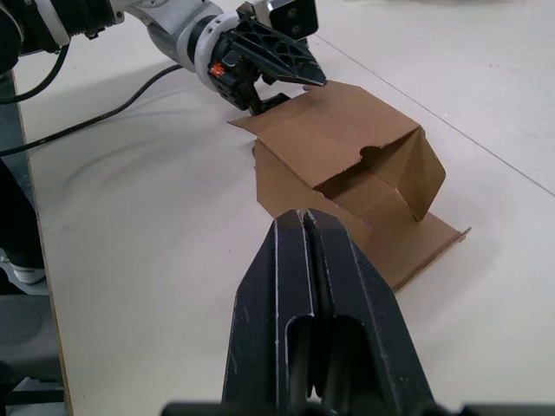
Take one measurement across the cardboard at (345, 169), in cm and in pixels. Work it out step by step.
Actual size: about 18.1 cm
Edges: (258, 116), (460, 239)
Size in pixels = sqrt((460 - 258)^2 + (239 - 116)^2) = 237 px
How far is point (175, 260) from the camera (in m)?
0.259
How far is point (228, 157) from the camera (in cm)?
33.2
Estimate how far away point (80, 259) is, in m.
0.265
